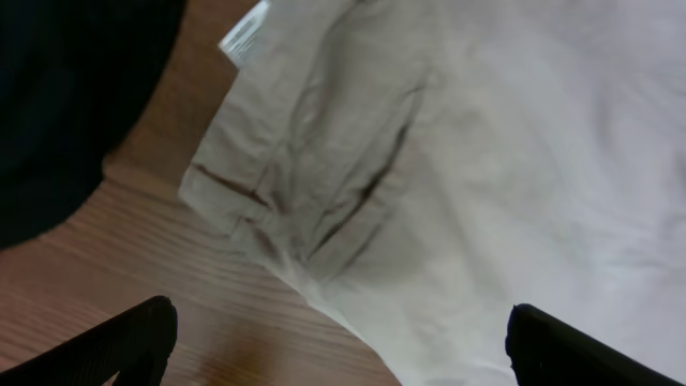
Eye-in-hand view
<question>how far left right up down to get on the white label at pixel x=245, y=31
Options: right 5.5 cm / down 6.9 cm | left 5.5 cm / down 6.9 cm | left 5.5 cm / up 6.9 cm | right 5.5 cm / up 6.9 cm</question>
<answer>left 5.5 cm / up 6.9 cm</answer>
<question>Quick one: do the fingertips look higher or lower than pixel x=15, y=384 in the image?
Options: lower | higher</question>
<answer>higher</answer>
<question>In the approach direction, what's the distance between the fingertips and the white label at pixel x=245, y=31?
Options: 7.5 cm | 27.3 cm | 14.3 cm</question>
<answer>14.3 cm</answer>
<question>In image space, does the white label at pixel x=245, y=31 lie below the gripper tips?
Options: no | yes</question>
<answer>no</answer>
